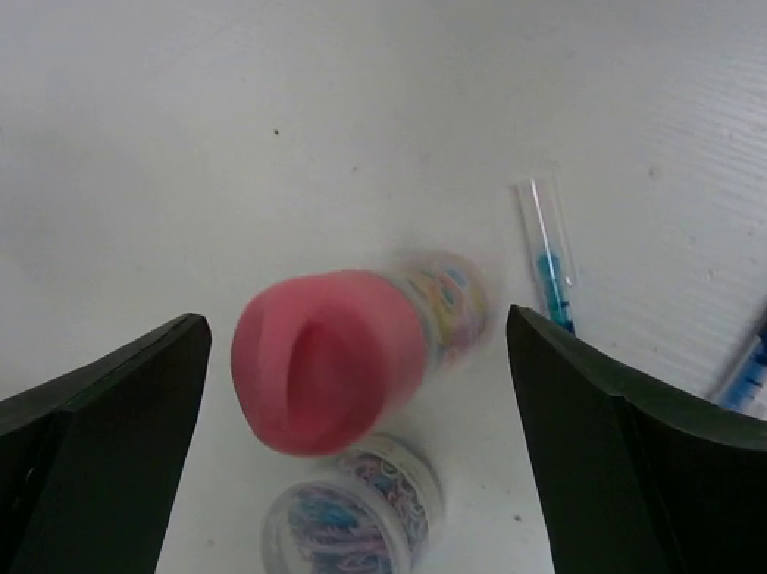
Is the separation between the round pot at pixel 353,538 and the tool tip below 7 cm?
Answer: no
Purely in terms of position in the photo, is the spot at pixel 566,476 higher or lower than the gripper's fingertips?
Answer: The spot at pixel 566,476 is lower in the photo.
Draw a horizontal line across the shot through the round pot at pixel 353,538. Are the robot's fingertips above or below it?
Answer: The robot's fingertips appear above the round pot at pixel 353,538 in the shot.
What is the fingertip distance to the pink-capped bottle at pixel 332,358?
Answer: It measures 2.1 cm.
